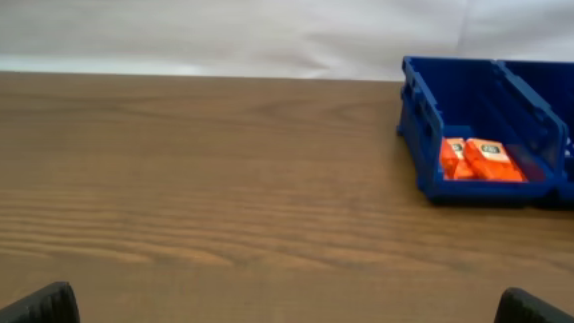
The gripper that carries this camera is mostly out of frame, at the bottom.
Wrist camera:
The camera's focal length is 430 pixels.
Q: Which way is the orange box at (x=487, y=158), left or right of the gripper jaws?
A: right
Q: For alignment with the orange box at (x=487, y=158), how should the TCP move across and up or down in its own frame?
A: 16.8 cm to the right / 10.0 cm down
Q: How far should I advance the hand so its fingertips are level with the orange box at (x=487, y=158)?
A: 28.0 cm
